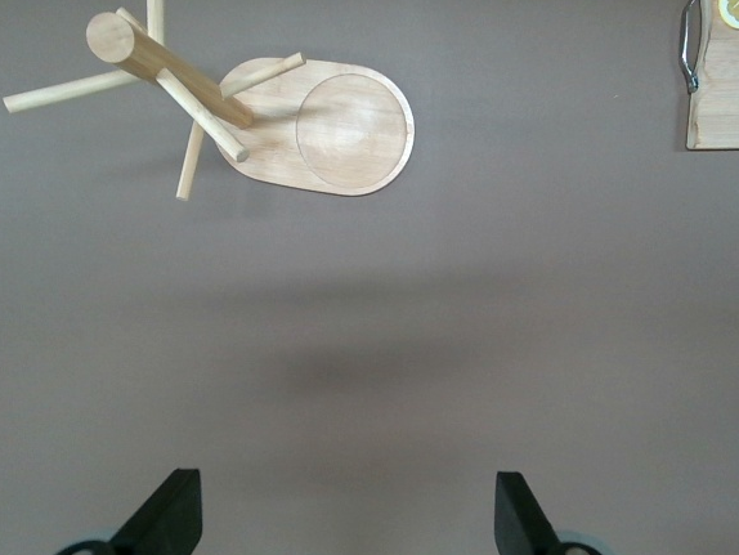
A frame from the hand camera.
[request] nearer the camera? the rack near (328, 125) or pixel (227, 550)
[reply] rack near (328, 125)
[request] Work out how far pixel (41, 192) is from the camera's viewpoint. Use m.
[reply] 0.556
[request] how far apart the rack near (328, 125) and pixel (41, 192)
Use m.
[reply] 0.325
